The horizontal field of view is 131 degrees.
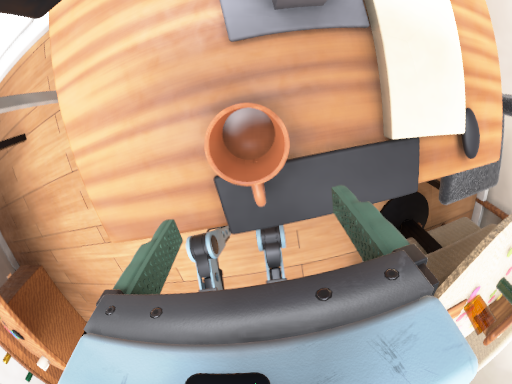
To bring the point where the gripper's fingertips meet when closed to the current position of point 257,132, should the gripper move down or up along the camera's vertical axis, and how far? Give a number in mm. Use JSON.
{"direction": "up", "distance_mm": 88}

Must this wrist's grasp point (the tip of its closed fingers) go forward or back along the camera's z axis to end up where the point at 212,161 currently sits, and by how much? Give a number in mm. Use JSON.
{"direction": "forward", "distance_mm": 48}

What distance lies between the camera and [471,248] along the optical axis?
684mm

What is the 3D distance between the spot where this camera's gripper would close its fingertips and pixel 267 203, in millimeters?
142

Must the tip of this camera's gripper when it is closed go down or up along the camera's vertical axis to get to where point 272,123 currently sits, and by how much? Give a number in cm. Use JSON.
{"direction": "up", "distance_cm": 9.8}

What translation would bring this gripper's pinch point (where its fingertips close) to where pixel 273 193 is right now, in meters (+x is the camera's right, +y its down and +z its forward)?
(0.025, -0.015, 0.135)

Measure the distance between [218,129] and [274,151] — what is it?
65 mm

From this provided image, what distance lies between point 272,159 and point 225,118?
69mm

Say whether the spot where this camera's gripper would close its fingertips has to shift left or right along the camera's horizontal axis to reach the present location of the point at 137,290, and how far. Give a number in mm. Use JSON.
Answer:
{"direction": "left", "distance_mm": 55}

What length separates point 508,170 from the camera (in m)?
0.808

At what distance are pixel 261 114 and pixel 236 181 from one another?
9.7 cm

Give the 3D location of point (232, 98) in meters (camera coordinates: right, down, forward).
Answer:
(-0.028, -0.112, 0.251)

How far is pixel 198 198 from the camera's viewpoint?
0.990 feet

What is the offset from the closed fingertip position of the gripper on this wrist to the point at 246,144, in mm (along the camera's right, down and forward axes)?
(-9, -74, 116)

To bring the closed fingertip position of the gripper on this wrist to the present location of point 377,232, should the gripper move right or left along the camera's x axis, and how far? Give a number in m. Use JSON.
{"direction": "right", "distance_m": 0.056}

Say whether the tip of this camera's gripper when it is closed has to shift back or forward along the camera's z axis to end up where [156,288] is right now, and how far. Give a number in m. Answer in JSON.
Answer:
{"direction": "back", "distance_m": 0.045}

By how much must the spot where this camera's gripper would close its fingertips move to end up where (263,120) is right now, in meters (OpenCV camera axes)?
(0.011, -0.102, 0.105)

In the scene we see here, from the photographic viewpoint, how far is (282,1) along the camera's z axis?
0.581ft

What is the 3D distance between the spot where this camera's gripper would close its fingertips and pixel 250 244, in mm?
1128

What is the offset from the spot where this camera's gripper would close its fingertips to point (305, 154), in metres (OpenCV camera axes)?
(0.066, -0.065, 0.127)
